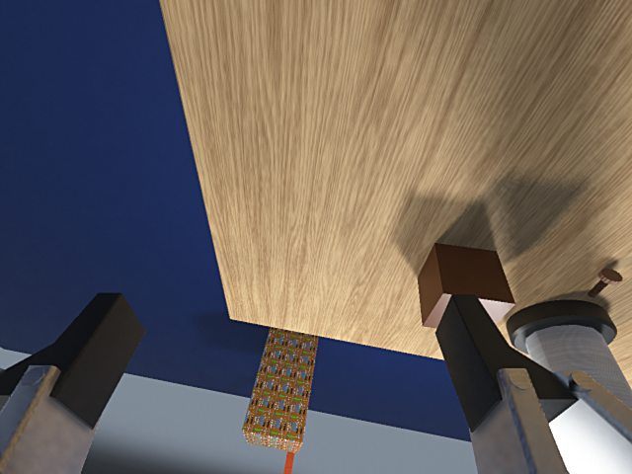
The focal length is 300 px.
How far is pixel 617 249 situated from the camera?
9.33 inches

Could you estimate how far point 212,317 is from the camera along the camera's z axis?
8.277 ft

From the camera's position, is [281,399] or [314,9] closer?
[314,9]

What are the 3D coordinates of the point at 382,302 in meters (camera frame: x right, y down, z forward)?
(0.076, 0.075, 0.341)

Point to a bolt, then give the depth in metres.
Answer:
(605,279), 0.247 metres

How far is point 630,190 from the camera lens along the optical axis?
0.656 feet

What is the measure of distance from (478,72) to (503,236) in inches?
5.40

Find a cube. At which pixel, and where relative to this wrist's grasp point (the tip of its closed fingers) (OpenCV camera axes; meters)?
(462, 277), offset (0.126, 0.006, 0.134)

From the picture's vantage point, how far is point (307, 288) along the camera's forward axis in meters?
0.34

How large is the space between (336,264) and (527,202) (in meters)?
0.17

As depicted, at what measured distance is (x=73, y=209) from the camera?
176.6 centimetres

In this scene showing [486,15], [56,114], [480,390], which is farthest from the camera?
[56,114]

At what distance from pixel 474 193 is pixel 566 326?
18.3 cm

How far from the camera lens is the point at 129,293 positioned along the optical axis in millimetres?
2438

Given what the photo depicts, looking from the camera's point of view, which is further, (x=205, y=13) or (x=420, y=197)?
(x=420, y=197)

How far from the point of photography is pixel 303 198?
9.77 inches

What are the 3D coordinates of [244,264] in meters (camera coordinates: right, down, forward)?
(-0.079, 0.030, 0.327)

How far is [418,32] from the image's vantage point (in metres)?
0.16
